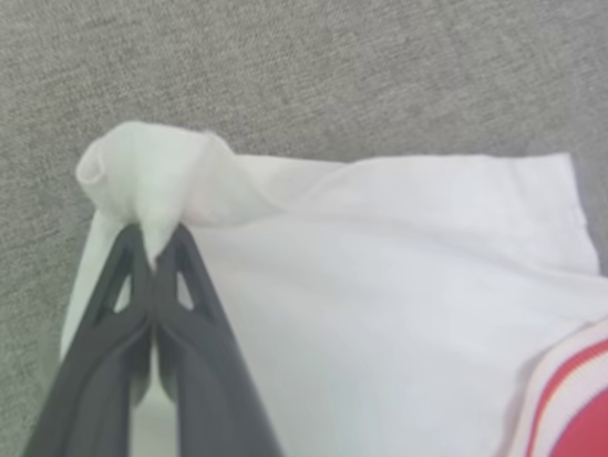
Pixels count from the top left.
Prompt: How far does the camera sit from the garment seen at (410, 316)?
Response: Depth: 5.8 inches.

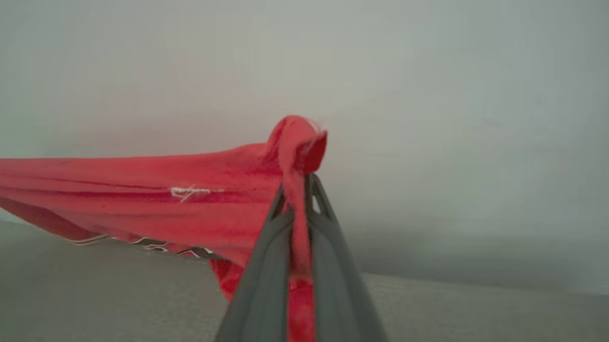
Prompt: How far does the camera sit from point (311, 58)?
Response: Depth: 8.4 inches.

